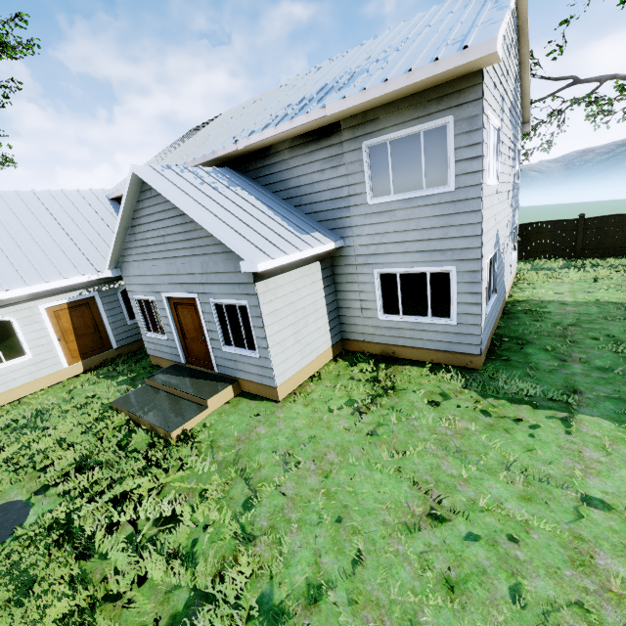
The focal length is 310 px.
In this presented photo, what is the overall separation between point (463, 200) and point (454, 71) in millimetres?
2253

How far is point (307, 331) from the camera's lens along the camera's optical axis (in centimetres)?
813

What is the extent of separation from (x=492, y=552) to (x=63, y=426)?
374 inches

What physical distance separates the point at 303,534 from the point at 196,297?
5788 millimetres

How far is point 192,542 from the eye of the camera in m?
4.57

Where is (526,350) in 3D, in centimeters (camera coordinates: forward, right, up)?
(808, 552, -97)

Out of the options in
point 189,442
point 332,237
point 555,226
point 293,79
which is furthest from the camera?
point 555,226

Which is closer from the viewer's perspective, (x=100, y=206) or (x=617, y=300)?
(x=617, y=300)

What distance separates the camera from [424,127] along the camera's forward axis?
21.4 ft

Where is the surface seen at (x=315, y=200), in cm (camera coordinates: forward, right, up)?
(852, 7, 308)

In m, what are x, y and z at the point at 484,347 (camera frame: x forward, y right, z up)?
(7.59, 4.16, -0.84)

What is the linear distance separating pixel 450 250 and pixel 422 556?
5.66m

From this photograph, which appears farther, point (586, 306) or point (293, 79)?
point (293, 79)

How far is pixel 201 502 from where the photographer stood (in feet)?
17.0

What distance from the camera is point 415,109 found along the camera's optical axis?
21.3 feet

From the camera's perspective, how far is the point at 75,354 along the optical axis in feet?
36.2

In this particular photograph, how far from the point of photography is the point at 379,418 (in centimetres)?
638

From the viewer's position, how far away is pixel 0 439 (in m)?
7.76

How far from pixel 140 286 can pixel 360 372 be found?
7.06 metres

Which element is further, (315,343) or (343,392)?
(315,343)

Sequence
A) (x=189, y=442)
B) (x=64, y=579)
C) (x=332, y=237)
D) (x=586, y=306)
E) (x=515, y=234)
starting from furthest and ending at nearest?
(x=515, y=234)
(x=586, y=306)
(x=332, y=237)
(x=189, y=442)
(x=64, y=579)

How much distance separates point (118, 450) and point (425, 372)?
24.1 feet

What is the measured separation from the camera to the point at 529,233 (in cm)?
1716
